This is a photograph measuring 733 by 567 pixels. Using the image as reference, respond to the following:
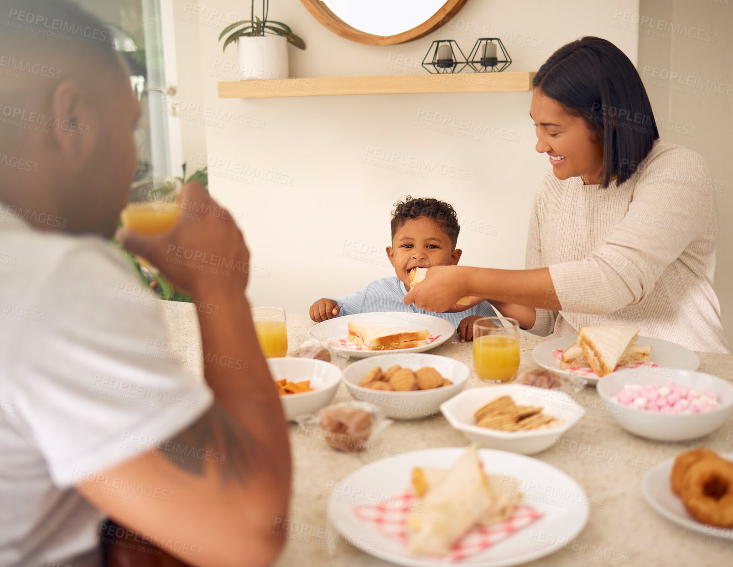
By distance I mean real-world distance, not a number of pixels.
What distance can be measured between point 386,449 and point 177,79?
3.57 meters

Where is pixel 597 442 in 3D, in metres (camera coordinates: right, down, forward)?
(0.40, 0.27, 1.04)

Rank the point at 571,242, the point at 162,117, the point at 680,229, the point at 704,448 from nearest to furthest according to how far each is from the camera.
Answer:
the point at 704,448 → the point at 680,229 → the point at 571,242 → the point at 162,117

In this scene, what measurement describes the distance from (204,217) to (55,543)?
0.40 meters

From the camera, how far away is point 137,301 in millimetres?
555

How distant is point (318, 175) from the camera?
3021 millimetres

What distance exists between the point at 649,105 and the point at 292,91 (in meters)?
1.56

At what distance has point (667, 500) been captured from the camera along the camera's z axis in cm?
82

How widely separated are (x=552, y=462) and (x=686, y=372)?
371 mm

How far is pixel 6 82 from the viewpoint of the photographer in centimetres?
57

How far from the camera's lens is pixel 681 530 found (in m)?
0.78

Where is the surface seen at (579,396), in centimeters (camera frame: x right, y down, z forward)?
(43, 23, 124)

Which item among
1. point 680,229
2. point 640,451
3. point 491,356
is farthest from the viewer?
point 680,229

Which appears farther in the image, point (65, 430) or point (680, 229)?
point (680, 229)

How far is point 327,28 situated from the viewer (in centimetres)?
274

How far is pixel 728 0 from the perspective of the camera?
8.63 ft

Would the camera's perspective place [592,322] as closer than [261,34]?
Yes

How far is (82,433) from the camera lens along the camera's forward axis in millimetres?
519

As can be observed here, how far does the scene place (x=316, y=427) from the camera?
106 cm

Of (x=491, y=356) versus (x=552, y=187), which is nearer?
(x=491, y=356)

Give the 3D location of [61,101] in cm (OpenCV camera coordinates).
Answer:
(-29, -17, 58)

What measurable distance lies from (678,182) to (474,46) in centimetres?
122

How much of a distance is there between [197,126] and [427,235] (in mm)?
2495
